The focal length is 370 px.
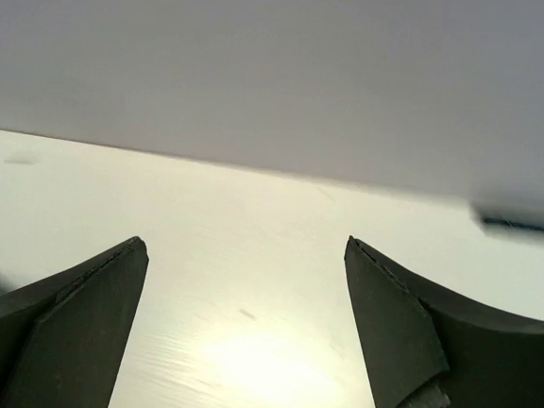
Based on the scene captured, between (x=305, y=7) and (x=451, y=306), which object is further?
(x=305, y=7)

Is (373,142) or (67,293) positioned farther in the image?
(373,142)

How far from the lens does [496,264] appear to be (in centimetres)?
46.9

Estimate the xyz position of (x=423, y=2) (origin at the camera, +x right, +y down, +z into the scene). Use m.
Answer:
(0.133, -0.178, 0.327)

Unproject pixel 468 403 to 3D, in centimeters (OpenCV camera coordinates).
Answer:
(3.5, 3.6, 6.6)

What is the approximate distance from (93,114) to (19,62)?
109mm

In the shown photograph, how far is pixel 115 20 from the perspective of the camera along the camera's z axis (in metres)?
0.397

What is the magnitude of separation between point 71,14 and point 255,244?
1.131 feet

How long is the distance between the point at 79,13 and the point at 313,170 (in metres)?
0.351

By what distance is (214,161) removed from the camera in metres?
0.571

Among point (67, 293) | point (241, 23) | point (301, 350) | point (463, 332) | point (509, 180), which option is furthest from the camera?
point (509, 180)

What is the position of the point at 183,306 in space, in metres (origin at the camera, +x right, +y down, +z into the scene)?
(-0.110, 0.128, 0.457)

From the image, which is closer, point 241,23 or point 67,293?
point 67,293

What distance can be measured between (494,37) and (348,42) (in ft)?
0.431

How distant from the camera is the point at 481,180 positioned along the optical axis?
1.669ft

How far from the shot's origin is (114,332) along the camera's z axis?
11.7 cm

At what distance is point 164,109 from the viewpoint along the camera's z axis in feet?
1.651

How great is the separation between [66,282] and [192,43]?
37.1 cm

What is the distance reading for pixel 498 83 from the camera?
0.381 meters

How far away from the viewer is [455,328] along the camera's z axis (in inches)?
2.63

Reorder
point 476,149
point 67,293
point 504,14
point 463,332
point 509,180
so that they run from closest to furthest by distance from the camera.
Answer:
point 463,332
point 67,293
point 504,14
point 476,149
point 509,180

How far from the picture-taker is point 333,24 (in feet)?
1.178

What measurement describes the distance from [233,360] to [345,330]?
0.135 meters
